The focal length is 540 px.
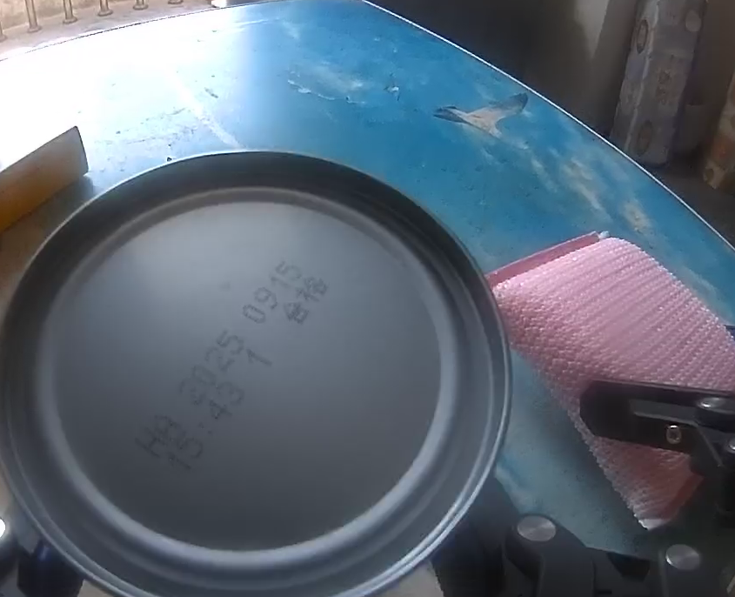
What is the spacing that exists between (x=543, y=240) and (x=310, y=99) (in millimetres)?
180

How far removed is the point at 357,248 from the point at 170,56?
1.205ft

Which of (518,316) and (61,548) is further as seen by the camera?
(518,316)

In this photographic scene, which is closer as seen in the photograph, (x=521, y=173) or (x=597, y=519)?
(x=597, y=519)

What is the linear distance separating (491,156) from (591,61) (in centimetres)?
118.5

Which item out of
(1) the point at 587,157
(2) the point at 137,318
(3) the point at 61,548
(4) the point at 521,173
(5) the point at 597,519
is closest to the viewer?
(3) the point at 61,548

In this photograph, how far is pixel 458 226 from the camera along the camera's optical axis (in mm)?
270

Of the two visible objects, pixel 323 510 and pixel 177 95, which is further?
pixel 177 95

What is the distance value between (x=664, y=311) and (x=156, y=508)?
18.6 centimetres

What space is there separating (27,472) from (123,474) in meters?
0.02

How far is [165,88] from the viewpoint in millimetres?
336

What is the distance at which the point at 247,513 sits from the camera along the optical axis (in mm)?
75

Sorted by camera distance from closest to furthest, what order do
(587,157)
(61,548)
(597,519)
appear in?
1. (61,548)
2. (597,519)
3. (587,157)

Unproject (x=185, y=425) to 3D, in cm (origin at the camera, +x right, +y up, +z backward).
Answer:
(-2.8, -2.0, -8.0)

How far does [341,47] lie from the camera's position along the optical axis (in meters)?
0.42

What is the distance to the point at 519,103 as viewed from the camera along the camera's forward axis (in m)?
0.39

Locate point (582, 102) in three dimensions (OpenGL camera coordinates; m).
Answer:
(0.610, 0.523, -1.323)

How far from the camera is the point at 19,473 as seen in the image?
0.222 feet

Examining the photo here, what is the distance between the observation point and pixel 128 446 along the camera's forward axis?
0.252 feet

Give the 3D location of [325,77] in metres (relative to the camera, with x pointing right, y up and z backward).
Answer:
(-0.026, 0.163, -0.372)

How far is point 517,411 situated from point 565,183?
7.01 inches

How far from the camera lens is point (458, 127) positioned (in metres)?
0.34

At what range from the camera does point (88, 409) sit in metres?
0.08
